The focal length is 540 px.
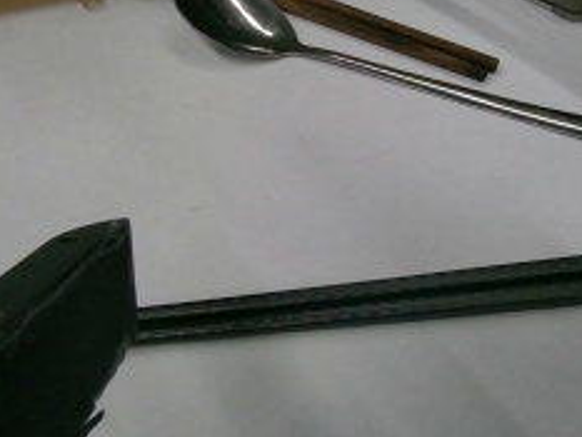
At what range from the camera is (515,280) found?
0.449ft

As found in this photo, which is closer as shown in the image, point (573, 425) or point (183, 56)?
point (573, 425)

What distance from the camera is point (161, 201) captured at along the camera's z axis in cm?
17.1

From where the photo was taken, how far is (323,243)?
154mm

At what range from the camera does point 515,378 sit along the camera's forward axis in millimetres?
126

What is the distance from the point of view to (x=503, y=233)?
148 millimetres

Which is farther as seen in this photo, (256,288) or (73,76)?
(73,76)

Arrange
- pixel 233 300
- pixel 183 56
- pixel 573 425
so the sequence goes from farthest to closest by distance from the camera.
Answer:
pixel 183 56
pixel 233 300
pixel 573 425

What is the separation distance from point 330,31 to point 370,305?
0.390ft

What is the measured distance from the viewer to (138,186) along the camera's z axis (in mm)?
175

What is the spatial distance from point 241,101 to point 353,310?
3.58 inches

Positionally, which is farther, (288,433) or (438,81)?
(438,81)

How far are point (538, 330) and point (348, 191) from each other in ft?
0.214

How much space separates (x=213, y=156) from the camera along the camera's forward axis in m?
0.179

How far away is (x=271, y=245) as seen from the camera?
15.6cm

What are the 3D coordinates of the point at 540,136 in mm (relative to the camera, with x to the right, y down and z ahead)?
(79, -26, 167)

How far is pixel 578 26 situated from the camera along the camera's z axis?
194mm

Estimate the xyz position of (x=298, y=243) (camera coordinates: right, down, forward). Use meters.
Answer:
(0.002, 0.007, 0.155)

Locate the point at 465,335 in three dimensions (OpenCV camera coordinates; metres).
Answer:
(0.044, 0.029, 0.133)

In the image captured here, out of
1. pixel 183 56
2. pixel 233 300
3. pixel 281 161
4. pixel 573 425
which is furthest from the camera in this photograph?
pixel 183 56

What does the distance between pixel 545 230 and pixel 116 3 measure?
199 mm

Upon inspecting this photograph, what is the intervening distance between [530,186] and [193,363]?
10.7 cm

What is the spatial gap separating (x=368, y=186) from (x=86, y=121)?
0.105 m
